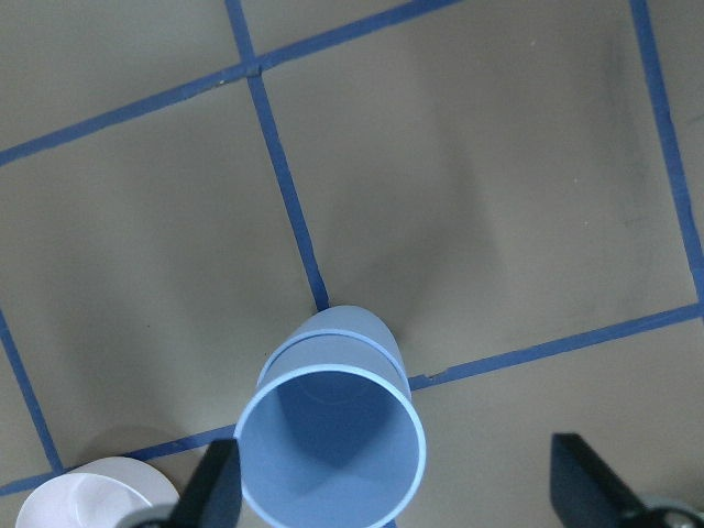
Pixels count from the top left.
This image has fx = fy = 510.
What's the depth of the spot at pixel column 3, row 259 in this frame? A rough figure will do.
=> 371 mm
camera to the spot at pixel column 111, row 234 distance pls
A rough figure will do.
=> 360 mm
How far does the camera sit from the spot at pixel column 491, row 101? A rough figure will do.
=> 324 mm
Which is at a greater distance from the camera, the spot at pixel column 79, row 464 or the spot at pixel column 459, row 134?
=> The spot at pixel column 79, row 464
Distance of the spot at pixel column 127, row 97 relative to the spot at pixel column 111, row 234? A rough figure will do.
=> 95 mm
